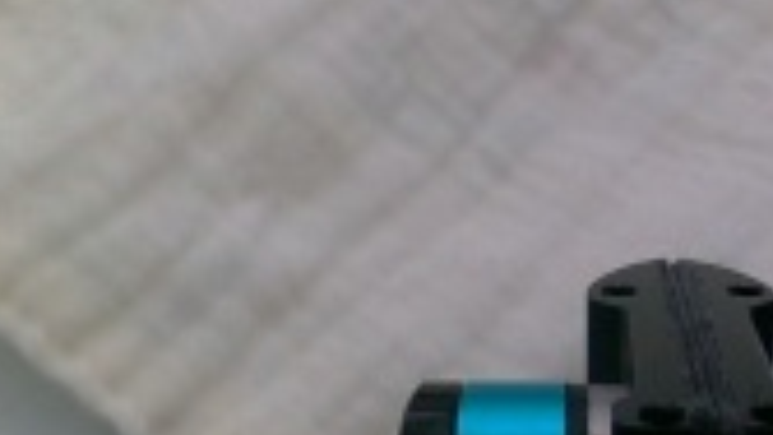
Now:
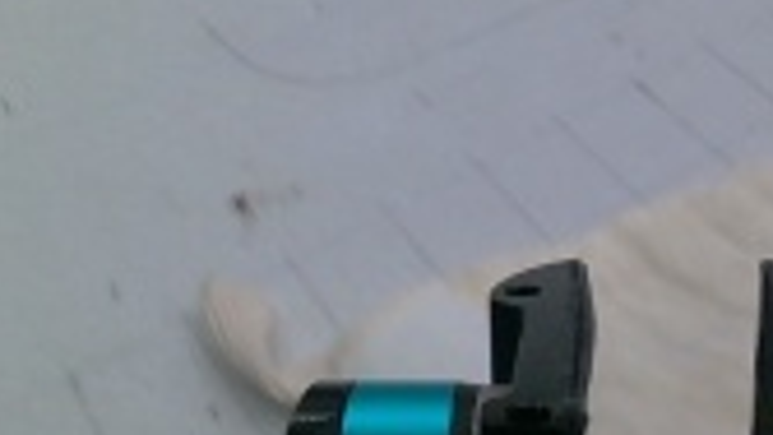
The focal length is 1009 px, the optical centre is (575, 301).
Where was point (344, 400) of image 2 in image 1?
on the gripper
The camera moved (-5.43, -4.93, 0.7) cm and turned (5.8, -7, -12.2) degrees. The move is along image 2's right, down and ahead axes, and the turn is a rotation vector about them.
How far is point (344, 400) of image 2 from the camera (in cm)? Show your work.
In image 1: it moves with the camera, so can't triangulate
Depth by eye ≈ 8.4 cm
